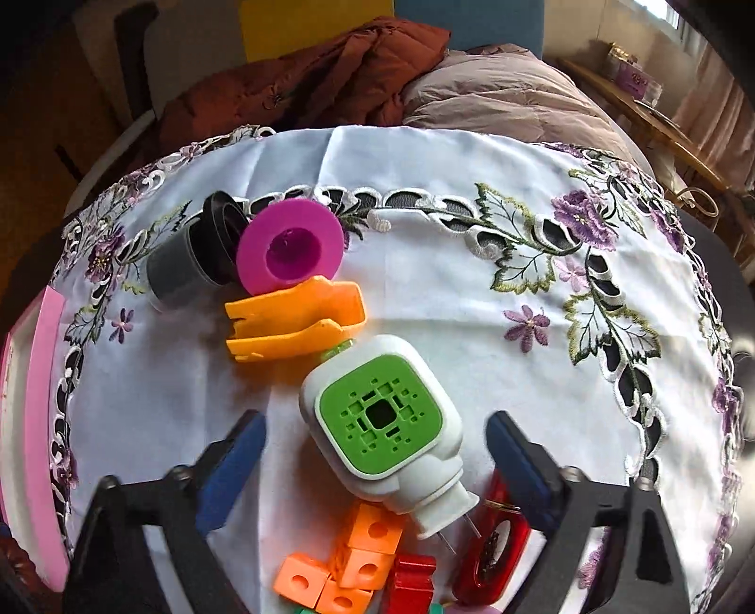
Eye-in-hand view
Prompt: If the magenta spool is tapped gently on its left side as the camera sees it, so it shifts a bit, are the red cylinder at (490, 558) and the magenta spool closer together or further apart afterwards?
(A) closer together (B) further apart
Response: A

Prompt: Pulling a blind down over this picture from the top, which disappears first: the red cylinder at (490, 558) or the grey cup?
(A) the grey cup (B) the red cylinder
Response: A

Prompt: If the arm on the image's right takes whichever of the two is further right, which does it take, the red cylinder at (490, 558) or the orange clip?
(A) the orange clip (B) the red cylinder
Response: B

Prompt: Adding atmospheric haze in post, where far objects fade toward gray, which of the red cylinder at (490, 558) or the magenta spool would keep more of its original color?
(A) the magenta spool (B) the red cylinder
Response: B

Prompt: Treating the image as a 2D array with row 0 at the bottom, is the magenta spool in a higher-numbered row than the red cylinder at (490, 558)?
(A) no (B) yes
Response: B

